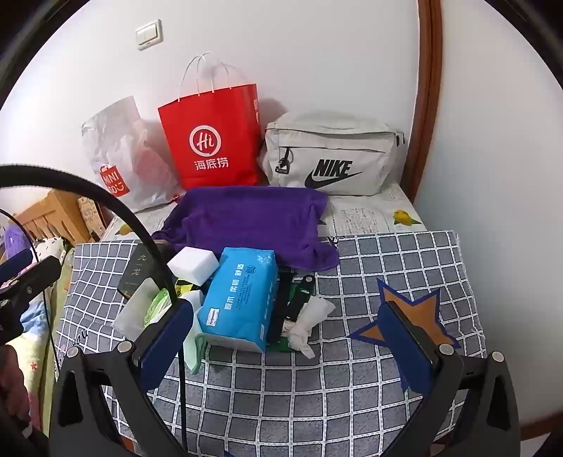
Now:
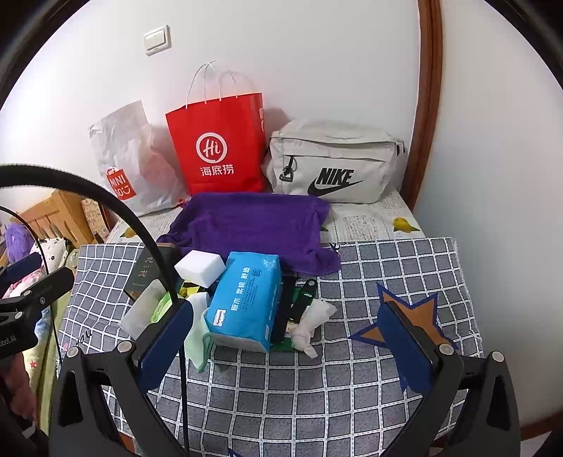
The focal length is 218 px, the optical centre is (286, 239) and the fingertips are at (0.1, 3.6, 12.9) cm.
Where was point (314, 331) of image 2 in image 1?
[311, 330]
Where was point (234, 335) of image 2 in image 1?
[227, 336]
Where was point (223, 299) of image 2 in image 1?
[216, 297]
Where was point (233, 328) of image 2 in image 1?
[227, 328]
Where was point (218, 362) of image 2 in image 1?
[213, 363]
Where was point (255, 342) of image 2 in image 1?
[250, 343]
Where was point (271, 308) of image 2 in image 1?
[266, 306]
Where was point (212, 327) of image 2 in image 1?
[205, 327]
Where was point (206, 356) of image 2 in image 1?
[199, 356]
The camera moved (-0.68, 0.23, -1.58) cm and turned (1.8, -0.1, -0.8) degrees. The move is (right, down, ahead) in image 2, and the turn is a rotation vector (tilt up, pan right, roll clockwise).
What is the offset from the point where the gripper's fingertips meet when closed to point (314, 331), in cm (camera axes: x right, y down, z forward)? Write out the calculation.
In image 1: (311, 330)
Lens distortion: small
Corrected for the turn = (311, 330) rotated by (-1.8, 0.1, 0.8) degrees = (310, 339)
Shift in y = 339 - 331 = 8 px, too small to triangulate
Estimated depth: about 31.2 cm
Right of the camera: about 4.3 cm
Down from the camera: about 14.2 cm
Offset = (right, down, depth) - fingertips = (4.3, 14.2, 31.2) - (0.1, 3.6, 12.9) = (4.2, 10.6, 18.3) cm
If I closed now, would that point be between the fingertips? no
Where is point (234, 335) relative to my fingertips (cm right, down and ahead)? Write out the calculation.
In image 1: (227, 336)
Lens distortion: too large to triangulate
Estimated depth: about 26.3 cm
Right of the camera: about -6.9 cm
Down from the camera: about 12.9 cm
Offset = (right, down, depth) - fingertips = (-6.9, 12.9, 26.3) - (0.1, 3.6, 12.9) = (-7.0, 9.3, 13.4) cm
If I closed now, would that point be between the fingertips? no
